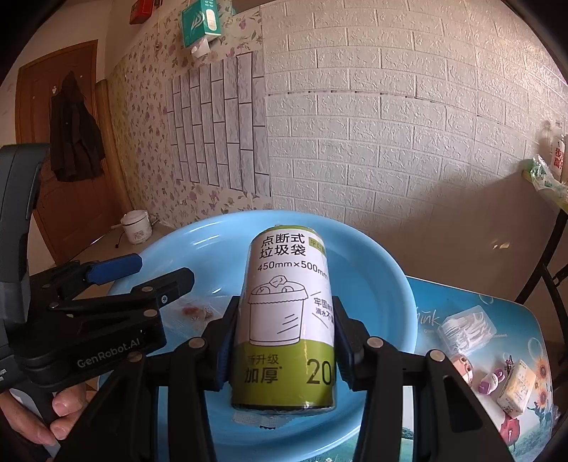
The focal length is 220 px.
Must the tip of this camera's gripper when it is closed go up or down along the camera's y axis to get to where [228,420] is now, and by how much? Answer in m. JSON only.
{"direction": "down", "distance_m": 0.109}

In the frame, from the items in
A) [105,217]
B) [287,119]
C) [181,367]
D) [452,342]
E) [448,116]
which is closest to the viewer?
[181,367]

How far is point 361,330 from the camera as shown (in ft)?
0.273

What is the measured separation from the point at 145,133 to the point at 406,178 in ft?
4.827

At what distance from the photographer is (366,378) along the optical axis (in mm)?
62

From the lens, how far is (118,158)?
1447mm

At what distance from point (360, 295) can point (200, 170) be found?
3.370 feet

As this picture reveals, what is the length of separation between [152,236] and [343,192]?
1.474 metres

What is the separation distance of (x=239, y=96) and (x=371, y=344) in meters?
0.882

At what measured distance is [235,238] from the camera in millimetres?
264

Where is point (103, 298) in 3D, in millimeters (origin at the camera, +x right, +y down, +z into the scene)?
(-99, 30, 85)

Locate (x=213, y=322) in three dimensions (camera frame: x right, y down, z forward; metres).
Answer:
(-0.031, 0.035, 0.088)

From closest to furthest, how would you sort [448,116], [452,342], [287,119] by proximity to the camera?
1. [452,342]
2. [448,116]
3. [287,119]

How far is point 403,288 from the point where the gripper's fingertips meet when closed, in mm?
91

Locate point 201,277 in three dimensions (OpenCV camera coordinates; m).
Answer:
(-0.100, 0.040, 0.247)

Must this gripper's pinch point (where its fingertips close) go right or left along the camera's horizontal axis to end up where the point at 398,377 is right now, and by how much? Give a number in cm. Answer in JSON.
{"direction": "right", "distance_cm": 3.6}

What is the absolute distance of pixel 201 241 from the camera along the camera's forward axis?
247 mm

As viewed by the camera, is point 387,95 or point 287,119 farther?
point 287,119

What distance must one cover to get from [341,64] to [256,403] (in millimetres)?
738

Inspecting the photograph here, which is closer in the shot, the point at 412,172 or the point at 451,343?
the point at 451,343

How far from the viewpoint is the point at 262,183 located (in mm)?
852

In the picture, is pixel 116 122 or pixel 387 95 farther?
pixel 116 122

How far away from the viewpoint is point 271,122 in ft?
2.259

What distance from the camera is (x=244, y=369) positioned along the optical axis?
69 mm

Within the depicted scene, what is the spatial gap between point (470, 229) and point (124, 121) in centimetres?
214.6

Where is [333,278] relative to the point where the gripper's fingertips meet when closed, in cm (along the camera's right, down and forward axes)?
(5.3, 0.2, 10.5)

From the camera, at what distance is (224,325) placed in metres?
0.086
